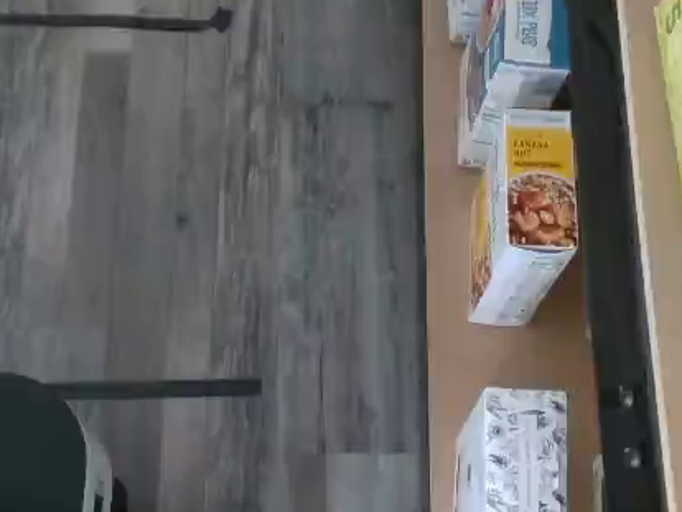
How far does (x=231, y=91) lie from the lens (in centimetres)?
113.0

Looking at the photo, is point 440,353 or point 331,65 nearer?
point 440,353

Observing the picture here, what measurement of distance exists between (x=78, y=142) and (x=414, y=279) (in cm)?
40.7

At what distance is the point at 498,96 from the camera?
856 millimetres

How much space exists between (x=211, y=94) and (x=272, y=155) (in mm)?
104

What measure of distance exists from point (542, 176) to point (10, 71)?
667 millimetres

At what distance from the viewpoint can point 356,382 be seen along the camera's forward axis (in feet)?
3.341

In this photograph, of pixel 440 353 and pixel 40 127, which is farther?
pixel 40 127

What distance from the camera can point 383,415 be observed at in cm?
100.7

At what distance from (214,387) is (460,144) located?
0.352m

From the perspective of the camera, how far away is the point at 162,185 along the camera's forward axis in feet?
3.594

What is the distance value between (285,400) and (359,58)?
1.317 feet

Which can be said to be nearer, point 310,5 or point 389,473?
point 389,473

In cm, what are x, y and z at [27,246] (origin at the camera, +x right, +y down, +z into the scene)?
(-34.0, -1.1, 107.6)

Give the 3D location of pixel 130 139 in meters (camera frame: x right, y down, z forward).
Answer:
(-0.235, -0.131, 1.115)

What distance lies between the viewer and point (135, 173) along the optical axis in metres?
1.101

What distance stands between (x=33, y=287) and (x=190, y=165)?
21.4 centimetres

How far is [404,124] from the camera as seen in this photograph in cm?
111.1

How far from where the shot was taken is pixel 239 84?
3.718 feet

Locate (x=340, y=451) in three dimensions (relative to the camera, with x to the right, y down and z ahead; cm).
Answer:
(-0.1, 19.8, 99.7)

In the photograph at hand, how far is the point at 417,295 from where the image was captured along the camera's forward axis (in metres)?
1.047
